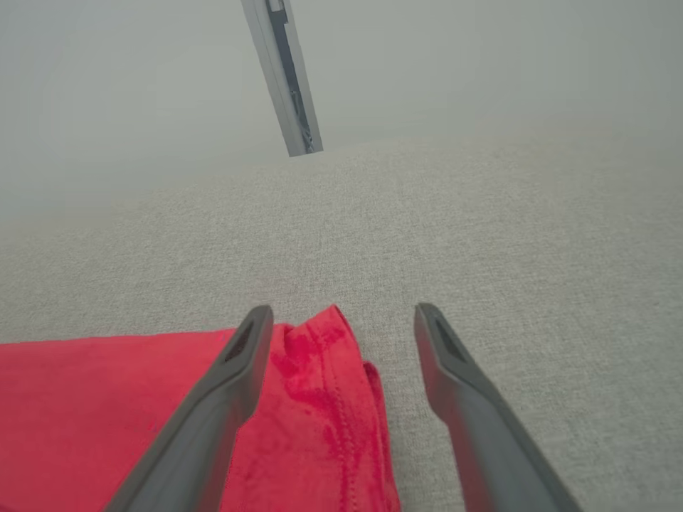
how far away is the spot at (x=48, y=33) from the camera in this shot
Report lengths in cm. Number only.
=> 57.4
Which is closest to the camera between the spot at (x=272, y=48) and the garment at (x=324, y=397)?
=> garment at (x=324, y=397)
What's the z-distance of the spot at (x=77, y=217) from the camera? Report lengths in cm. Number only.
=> 37.2
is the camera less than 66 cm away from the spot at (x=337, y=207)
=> yep
